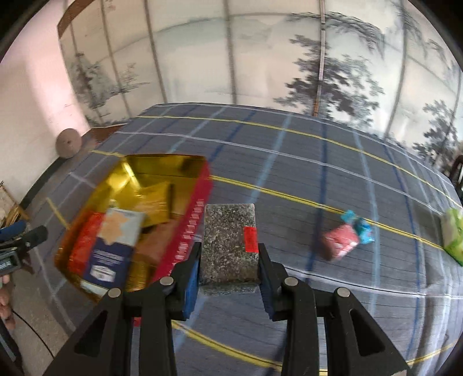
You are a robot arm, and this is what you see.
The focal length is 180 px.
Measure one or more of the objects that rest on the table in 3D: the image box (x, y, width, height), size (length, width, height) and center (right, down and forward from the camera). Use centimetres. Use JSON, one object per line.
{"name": "pink wrapped candy", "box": [322, 224, 37, 35], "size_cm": [4.7, 3.4, 2.4], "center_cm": [13.4, 6.7, 18.2]}

